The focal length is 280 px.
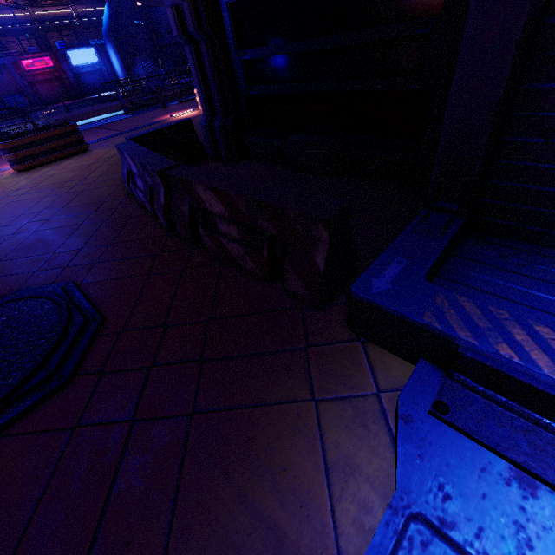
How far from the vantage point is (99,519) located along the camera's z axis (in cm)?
161

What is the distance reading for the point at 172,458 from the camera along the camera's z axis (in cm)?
179

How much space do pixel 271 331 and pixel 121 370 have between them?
132 centimetres

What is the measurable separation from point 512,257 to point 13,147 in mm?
11732

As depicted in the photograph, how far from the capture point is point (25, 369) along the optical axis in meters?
2.39

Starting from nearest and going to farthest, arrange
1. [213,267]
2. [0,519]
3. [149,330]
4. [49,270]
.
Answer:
[0,519], [149,330], [213,267], [49,270]

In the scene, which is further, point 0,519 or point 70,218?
point 70,218

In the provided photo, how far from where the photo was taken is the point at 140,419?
202 centimetres

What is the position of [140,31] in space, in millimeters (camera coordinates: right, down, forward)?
(-18218, -32586, 36781)

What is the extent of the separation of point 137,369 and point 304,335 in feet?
4.76

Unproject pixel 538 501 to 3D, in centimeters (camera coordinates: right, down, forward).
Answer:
(124, 106, 132)

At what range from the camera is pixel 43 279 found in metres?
3.64

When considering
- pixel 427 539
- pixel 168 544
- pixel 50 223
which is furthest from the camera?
pixel 50 223

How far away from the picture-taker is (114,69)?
3769 centimetres

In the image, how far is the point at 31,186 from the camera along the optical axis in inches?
280

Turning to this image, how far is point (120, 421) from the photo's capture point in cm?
203

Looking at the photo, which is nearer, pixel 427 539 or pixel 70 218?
pixel 427 539

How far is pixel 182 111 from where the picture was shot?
517 inches

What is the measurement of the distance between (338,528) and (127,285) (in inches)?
120

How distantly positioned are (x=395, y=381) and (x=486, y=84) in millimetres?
2247

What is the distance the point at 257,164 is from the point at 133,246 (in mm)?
3195

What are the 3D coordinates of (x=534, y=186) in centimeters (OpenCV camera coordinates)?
(214, -75, 231)

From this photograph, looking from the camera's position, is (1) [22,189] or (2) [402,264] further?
(1) [22,189]
